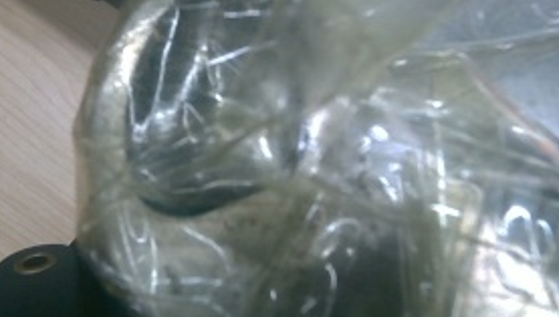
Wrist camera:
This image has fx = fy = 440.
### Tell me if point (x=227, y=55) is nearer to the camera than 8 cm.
no

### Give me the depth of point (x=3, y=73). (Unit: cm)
24.3 cm

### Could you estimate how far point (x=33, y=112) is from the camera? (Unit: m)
0.235 m

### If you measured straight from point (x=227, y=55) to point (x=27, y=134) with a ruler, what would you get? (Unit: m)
0.143 m

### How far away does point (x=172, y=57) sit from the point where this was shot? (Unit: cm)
14.5 cm

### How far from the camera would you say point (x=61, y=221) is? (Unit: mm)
214 mm

